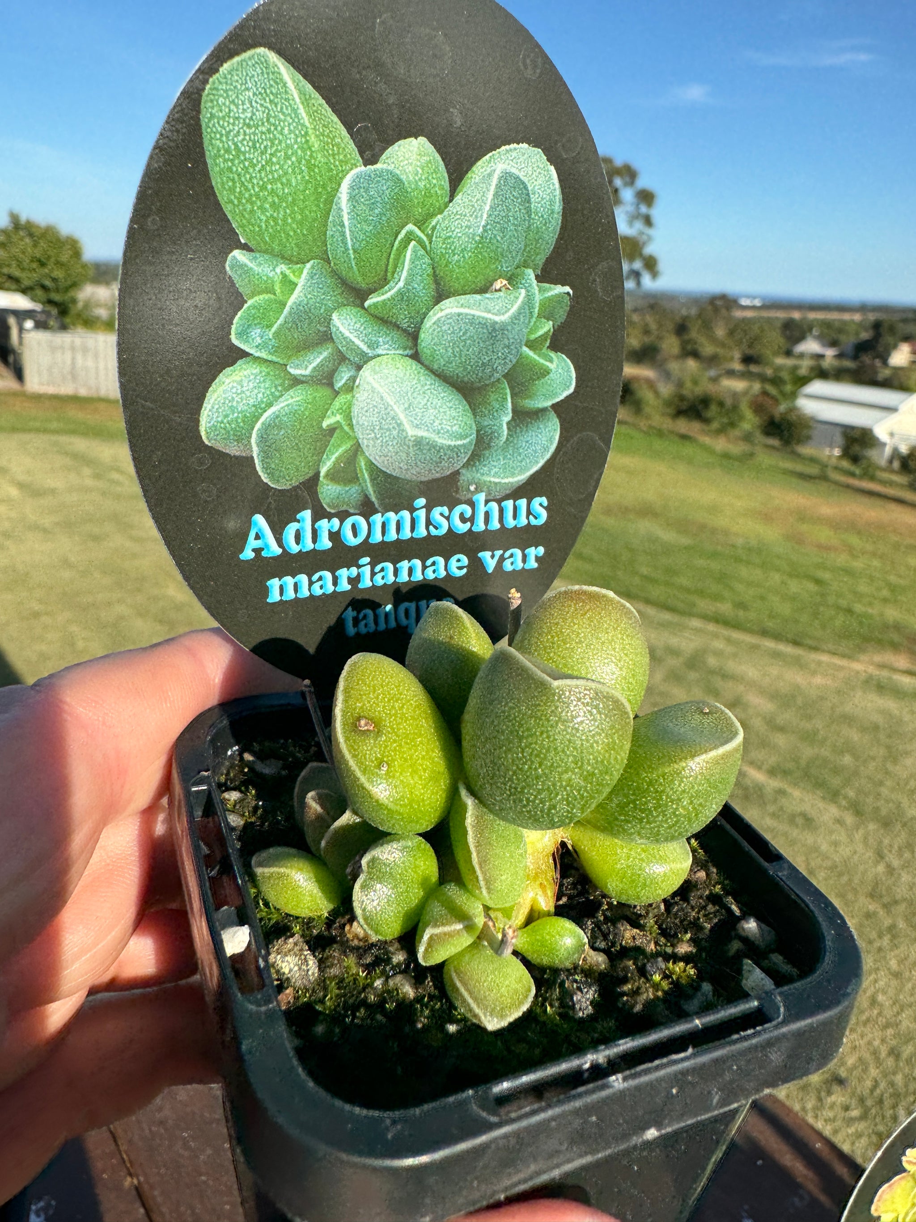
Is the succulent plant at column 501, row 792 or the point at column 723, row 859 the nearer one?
The succulent plant at column 501, row 792.
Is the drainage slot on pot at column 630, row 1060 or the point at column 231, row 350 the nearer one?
The drainage slot on pot at column 630, row 1060.
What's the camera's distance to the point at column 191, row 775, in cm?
15.8 cm.
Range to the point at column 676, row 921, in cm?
14.3 cm.
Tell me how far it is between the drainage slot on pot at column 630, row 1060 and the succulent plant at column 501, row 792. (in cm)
3.0 cm.
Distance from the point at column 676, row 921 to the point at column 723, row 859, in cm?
1.3 cm.
